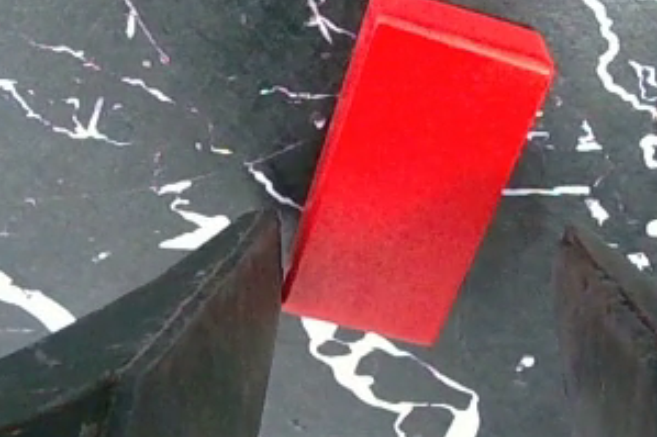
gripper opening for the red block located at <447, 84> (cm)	2.9
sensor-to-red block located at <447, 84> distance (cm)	12.9
